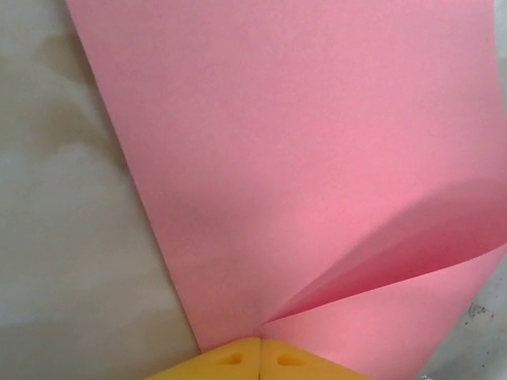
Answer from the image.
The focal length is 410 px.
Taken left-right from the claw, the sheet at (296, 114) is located 7mm to the right.
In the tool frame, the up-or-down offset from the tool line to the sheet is 53mm up.
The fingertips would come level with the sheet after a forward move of 13mm.
